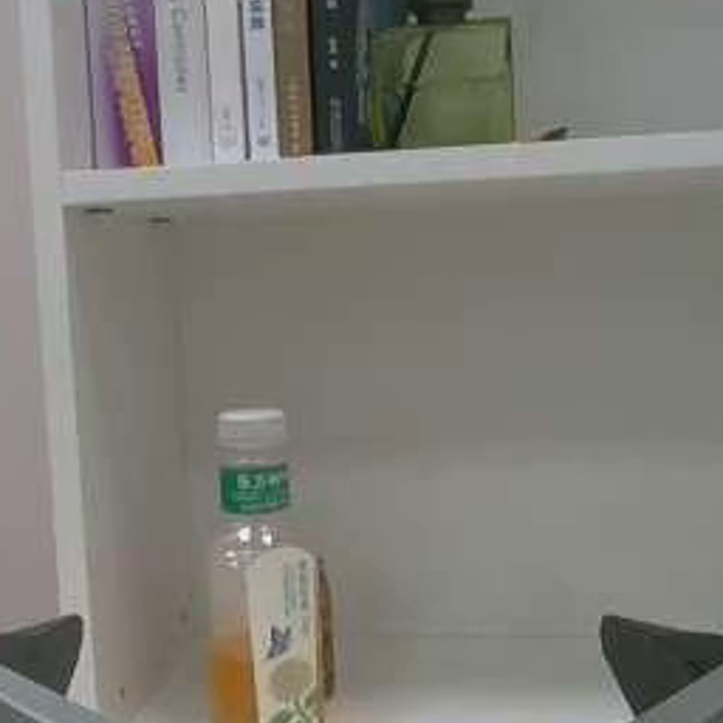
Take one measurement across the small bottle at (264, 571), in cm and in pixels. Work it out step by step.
Physical size ≈ 6.2 cm
Endpoints: (210, 571), (317, 571)
Size in the image = 317 - 210 = 107 px
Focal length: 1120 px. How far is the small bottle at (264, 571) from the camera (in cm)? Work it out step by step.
Distance = focal length · physical size / size in the image = 1120 · 6.2 / 107 = 64.9 cm
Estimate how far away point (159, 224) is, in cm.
81.5
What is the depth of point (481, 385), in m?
0.837
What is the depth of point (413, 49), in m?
0.700
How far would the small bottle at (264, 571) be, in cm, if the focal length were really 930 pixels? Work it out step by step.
Distance = focal length · physical size / size in the image = 930 · 6.2 / 107 = 53.9 cm
